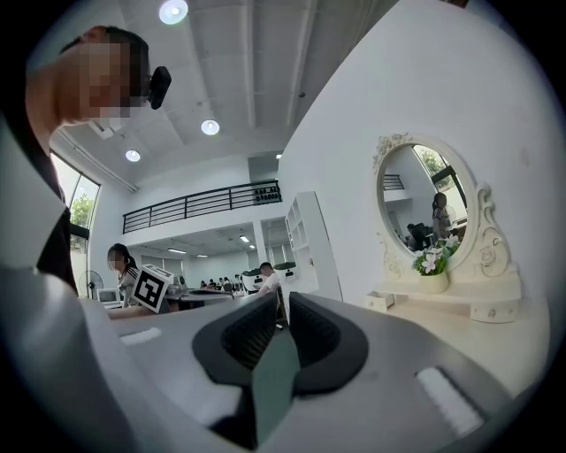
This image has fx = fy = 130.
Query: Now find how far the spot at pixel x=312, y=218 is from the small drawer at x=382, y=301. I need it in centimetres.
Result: 115
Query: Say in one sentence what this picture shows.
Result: A wide-angle view past a gripper's dark jaws shows an airy white room with an ornate mirrored dressing table on the right and several people on the left and in the background.
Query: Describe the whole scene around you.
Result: You are in a bright, white-walled room with a high ceiling, with your dark gripper jaws above a grey surface. To the right is a cream dressing table with an ornate oval mirror and a pot of flowers, and a person leans in at the upper left. In the background, more people sit in a work area beneath a railed upper level.
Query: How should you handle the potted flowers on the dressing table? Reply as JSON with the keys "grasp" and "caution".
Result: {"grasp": "Hold the pot gently around its sides and keep it upright", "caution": "Avoid squeezing the flowers or knocking the mirror behind them"}
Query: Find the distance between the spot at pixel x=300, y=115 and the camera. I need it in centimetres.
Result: 419
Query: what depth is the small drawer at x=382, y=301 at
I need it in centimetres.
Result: 54
